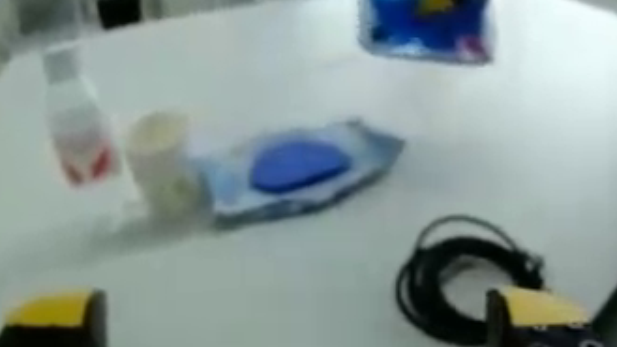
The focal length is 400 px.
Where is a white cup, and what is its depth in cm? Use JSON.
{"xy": [165, 175], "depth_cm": 33.5}
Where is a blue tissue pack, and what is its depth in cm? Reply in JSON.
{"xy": [295, 171], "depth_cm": 40.3}
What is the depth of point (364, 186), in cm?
39.9
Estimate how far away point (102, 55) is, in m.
0.828
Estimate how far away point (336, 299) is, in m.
0.278
